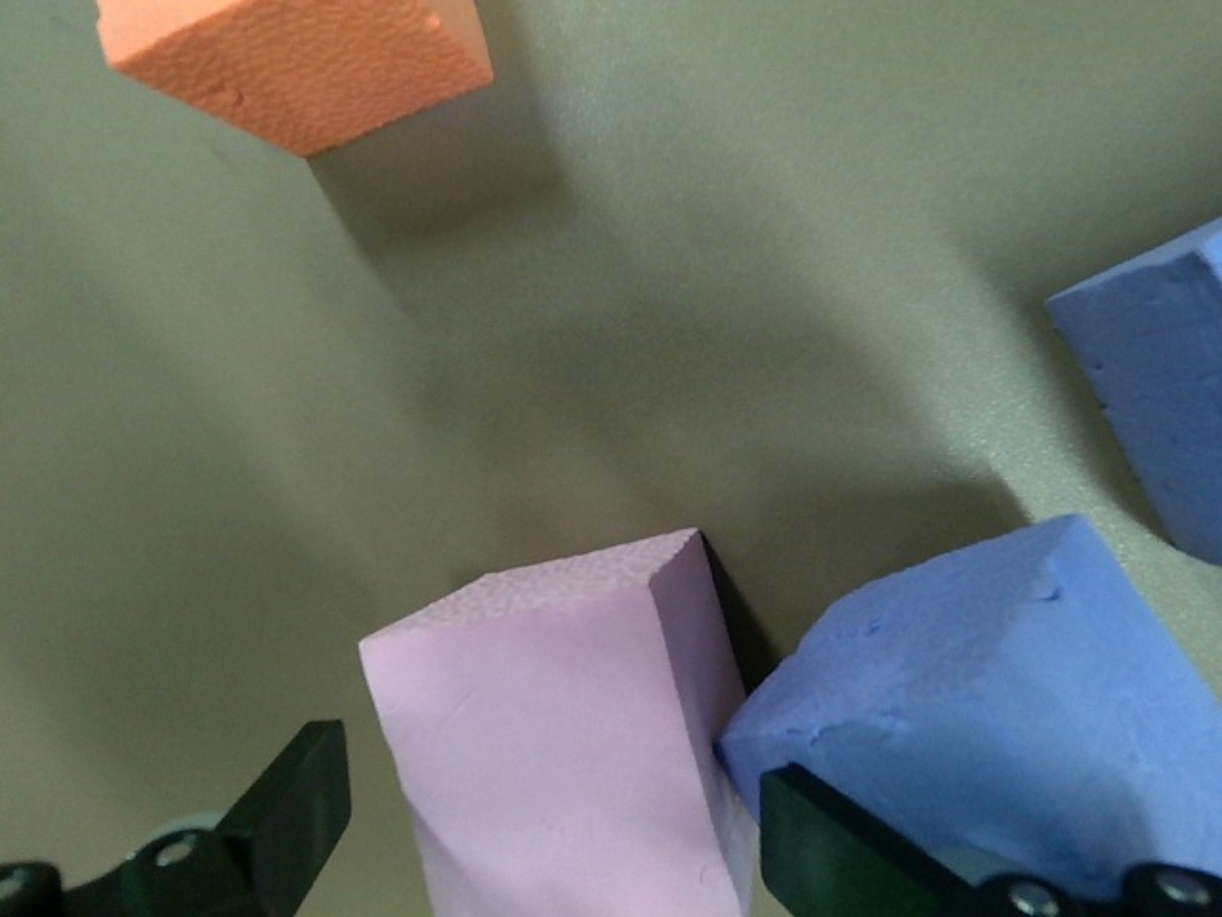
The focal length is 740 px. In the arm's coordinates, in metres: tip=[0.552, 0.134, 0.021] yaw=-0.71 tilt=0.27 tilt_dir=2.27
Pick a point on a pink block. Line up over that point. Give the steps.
Pink block: at (573, 746)
Going straight down, the gripper lands at: (567, 730)
Offset right in the picture ≈ 0.012 m
Offset up in the picture ≈ 0.013 m (measured parallel to the ground, though from here the point appears below the landing spot)
Picture right, in the arm's axes = (cos(yaw), sin(yaw)) = (cos(-0.71), sin(-0.71)) = (0.758, -0.652)
Picture up, in the arm's axes = (-sin(yaw), cos(yaw)) = (0.652, 0.758)
Move = offset right × picture right + offset up × picture up = 0.012 × (0.758, -0.652) + 0.013 × (0.652, 0.758) = (0.018, 0.002) m
New position = tip + move = (0.552, 0.134) + (0.018, 0.002) = (0.570, 0.136) m
Distance to move = √(0.018² + 0.002²) = 0.018 m
Lined up before the move (within 0.02 m)? 0.018 < 0.02, so yes
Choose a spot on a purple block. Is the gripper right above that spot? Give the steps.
Purple block: at (955, 688)
Going straight down, the gripper lands at: (567, 730)
Offset right in the picture ≈ 0.071 m
Offset up in the picture ≈ 0.032 m
Picture right, in the arm's axes = (cos(yaw), sin(yaw)) = (cos(-0.71), sin(-0.71)) = (0.758, -0.652)
Picture up, in the arm's axes = (-sin(yaw), cos(yaw)) = (0.652, 0.758)
Move = offset right × picture right + offset up × picture up = 0.071 × (0.758, -0.652) + 0.032 × (0.652, 0.758) = (0.075, -0.022) m
New position = tip + move = (0.552, 0.134) + (0.075, -0.022) = (0.627, 0.112) m
Distance to move = √(0.075² + (-0.022)²) = 0.078 m
Lined up (within 0.02 m)? 0.078 ≥ 0.02, so no
